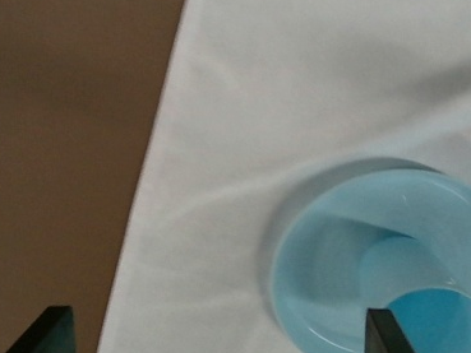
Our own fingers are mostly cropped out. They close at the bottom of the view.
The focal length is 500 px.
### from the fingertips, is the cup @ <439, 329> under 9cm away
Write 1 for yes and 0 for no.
0

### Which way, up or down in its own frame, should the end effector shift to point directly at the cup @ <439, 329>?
down

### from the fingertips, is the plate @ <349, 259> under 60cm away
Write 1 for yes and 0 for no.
1

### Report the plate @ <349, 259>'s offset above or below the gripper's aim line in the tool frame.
4.1cm down

